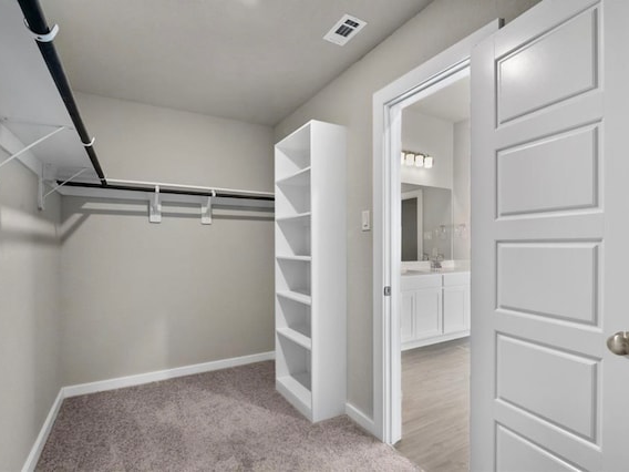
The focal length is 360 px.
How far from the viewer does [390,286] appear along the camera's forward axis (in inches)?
83.9

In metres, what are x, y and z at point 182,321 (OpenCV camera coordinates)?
(-1.18, 0.77, 3.23)

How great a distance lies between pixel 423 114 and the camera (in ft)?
13.5

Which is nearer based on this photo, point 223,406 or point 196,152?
point 223,406

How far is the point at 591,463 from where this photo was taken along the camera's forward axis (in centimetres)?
108

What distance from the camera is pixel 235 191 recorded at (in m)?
3.26

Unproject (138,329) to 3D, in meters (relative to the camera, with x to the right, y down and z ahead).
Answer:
(-1.48, 0.79, 3.06)

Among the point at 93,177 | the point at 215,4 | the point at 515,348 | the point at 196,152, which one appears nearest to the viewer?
the point at 515,348

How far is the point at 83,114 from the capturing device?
9.43 ft

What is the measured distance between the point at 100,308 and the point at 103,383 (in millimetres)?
601

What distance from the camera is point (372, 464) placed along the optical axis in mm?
1904

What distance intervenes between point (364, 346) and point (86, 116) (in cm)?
276

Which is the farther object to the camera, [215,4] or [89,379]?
[89,379]

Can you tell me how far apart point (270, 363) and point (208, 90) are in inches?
99.0

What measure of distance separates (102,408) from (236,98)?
8.39 feet

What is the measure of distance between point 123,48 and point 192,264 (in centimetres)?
176

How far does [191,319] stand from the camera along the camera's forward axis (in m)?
3.27

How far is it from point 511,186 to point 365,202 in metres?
1.06

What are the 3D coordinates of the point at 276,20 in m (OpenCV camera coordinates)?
(-0.21, -1.18, 1.97)

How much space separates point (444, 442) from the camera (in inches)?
83.3

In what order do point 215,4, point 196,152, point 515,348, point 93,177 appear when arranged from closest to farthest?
point 515,348, point 215,4, point 93,177, point 196,152

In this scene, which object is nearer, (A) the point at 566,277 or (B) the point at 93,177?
(A) the point at 566,277

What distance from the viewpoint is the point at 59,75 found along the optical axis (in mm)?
1026
